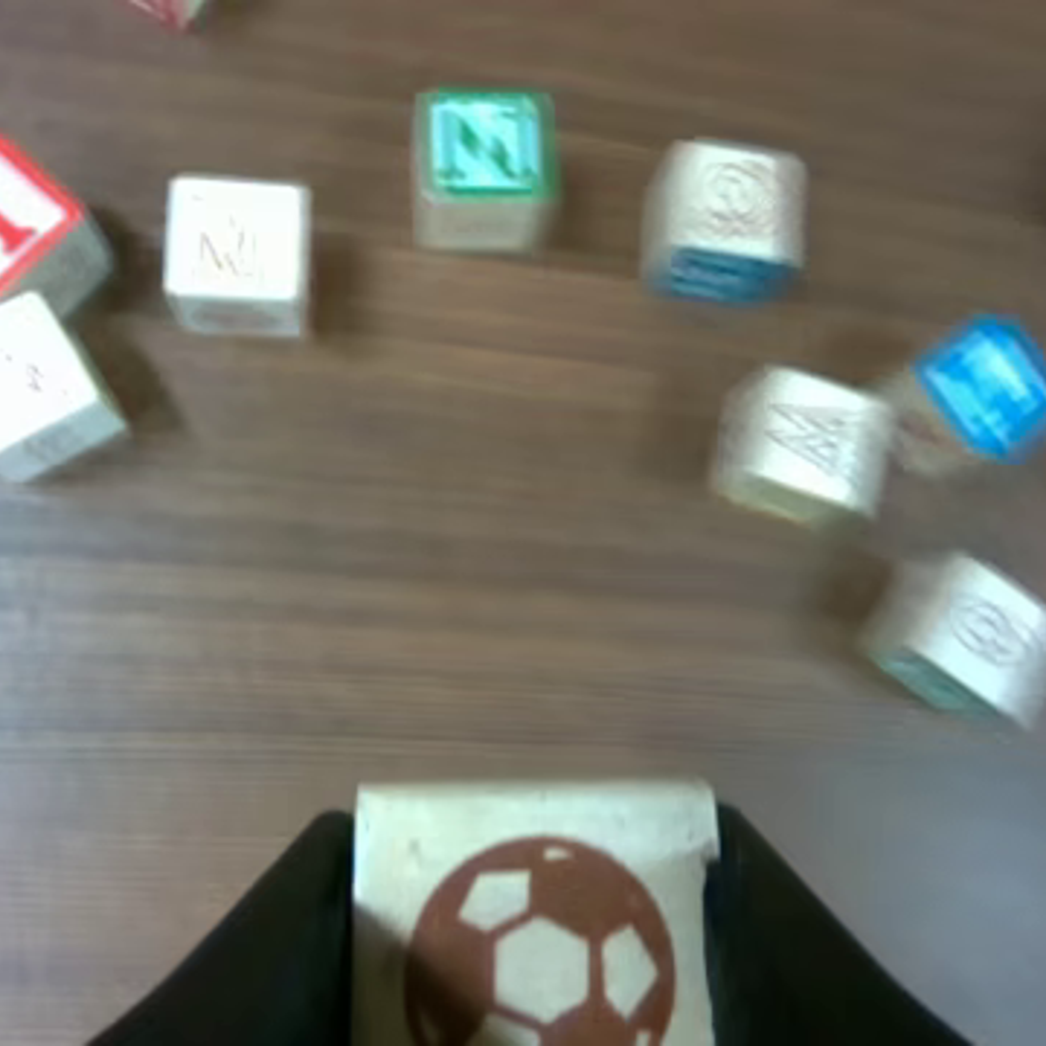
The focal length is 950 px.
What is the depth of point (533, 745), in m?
0.247
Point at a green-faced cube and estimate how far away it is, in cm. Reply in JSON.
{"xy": [483, 129], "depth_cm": 24.0}
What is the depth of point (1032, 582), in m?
0.279
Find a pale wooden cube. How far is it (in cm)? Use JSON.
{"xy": [236, 236], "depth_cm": 22.5}
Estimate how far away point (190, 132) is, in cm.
25.9
